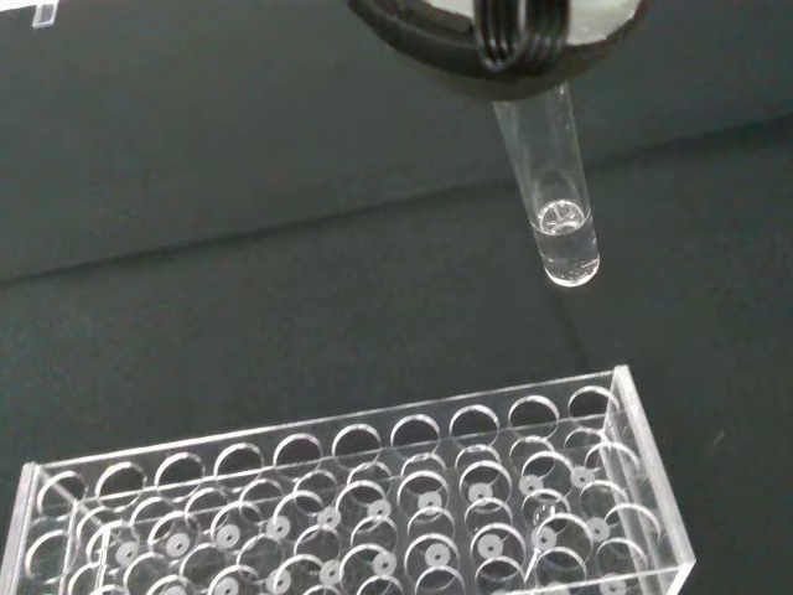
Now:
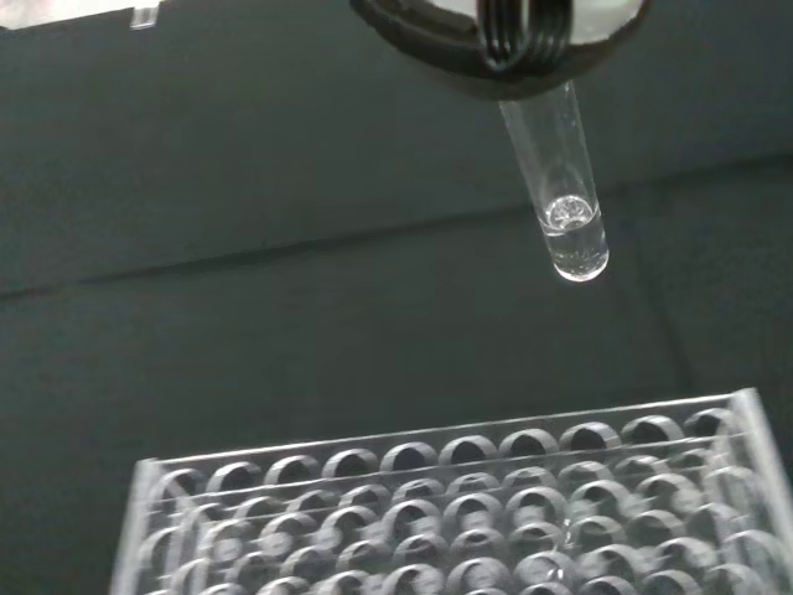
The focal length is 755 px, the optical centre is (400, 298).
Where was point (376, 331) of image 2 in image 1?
[275, 323]
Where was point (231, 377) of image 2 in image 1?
[125, 376]
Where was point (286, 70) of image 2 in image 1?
[186, 60]
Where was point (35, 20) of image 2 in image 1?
out of view
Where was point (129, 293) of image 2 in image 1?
[20, 293]
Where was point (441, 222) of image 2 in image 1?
[342, 211]
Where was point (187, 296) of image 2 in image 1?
[81, 295]
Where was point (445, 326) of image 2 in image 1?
[344, 315]
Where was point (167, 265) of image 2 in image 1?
[61, 264]
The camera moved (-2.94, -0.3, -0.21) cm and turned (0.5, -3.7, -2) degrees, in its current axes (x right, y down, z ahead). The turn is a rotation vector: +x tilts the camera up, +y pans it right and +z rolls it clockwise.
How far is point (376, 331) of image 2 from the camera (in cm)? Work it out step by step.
In image 1: (275, 323)
Lens distortion: small
With the camera's turn undone = (275, 323) rotated by (-0.5, 3.7, 2) degrees = (324, 326)
Disparity in x = 324 - 376 = -52 px
Pixels from centre = 324 - 400 = -76 px
Depth = (focal length × move right - pixels from centre × move ahead) / disparity = (755 × (-2.94) - (-76) × (-0.21)) / (-52) = (-2219.7 - 15.96) / (-52) = -2235.66 / (-52) = 43.0 cm
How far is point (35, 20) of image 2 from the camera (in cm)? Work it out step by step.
In image 1: out of view, so can't triangulate
Depth ≈ 69.1 cm
